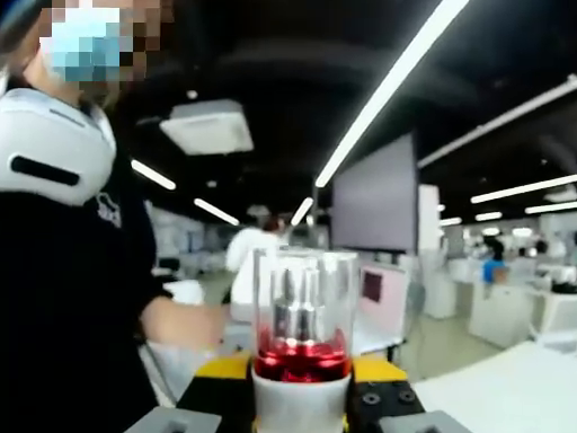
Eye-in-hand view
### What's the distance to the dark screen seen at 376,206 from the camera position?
0.77 meters

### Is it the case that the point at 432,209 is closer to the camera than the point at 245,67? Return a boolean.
False

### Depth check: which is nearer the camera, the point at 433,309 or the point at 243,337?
The point at 243,337

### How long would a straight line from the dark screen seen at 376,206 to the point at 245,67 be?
2.02 meters

